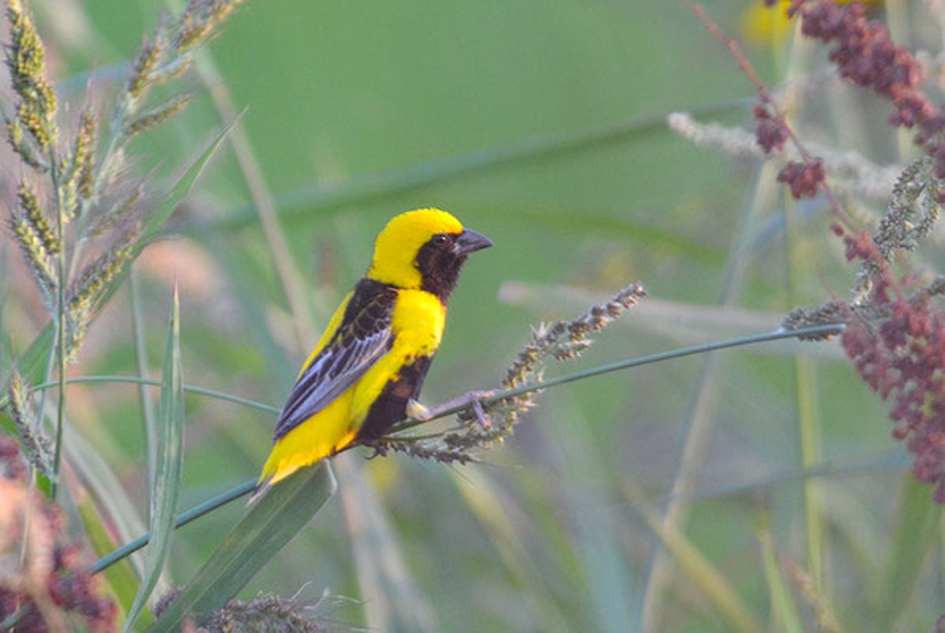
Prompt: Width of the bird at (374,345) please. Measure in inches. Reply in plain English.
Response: I'd put it at 2.0 in.

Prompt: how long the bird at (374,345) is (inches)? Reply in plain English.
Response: Estimated 4.3 in.

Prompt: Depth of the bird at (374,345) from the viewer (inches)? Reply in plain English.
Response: 21.4 in from the camera.

